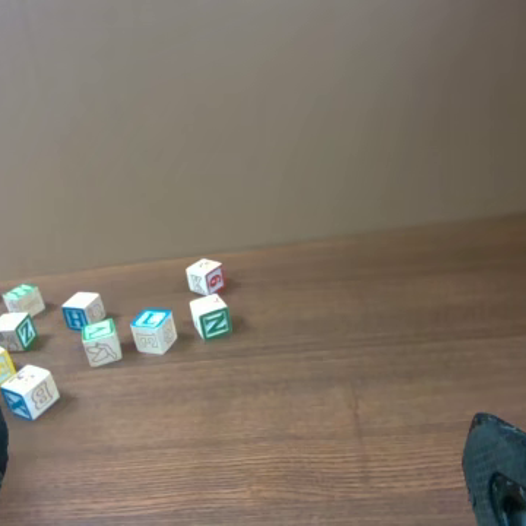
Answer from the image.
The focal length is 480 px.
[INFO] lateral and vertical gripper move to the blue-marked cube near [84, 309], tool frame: 16 centimetres to the left / 18 centimetres down
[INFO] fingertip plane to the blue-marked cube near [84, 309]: 35 centimetres
